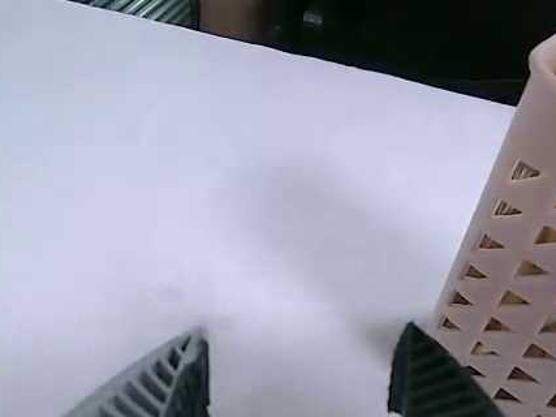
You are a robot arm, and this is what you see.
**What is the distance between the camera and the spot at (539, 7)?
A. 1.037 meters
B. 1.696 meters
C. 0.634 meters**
C

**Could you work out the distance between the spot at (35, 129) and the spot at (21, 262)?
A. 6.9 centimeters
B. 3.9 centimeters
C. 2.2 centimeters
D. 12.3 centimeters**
D

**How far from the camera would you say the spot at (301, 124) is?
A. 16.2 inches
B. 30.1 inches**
A

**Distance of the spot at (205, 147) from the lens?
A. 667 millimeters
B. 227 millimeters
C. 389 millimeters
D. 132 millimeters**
C

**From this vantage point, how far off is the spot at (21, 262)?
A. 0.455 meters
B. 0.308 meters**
B

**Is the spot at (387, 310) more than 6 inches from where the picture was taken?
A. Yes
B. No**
A

